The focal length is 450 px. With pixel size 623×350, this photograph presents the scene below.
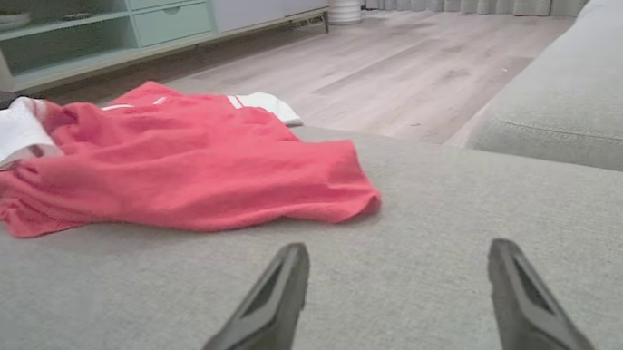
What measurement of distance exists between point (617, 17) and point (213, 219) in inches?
45.23

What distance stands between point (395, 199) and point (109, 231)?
20.6cm

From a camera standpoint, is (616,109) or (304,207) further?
(616,109)

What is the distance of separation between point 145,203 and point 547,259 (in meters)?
0.256

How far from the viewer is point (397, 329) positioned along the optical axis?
0.208 m

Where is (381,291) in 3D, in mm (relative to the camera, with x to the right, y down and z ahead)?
(37, 62, 233)

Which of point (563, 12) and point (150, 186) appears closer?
point (150, 186)

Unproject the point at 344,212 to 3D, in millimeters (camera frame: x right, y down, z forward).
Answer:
(22, 25, 296)

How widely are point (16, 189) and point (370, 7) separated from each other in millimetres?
4222

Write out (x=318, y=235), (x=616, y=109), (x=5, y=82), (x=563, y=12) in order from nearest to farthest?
(x=318, y=235)
(x=616, y=109)
(x=5, y=82)
(x=563, y=12)

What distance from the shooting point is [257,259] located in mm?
280

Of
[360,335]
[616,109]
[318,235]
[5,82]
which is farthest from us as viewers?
[5,82]

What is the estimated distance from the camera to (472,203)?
0.985 feet

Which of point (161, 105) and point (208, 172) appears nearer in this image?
point (208, 172)

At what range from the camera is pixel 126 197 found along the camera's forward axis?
31.8 cm

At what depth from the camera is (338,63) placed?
7.989ft

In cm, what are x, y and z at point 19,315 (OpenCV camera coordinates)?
(-16.7, 8.2, 28.0)

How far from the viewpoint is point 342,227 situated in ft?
0.971

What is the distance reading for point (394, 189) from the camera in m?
0.337

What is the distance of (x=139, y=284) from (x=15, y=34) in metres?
1.962

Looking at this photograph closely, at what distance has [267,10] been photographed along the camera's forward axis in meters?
2.801

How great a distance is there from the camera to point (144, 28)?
2.247 m

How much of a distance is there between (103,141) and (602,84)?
604 mm
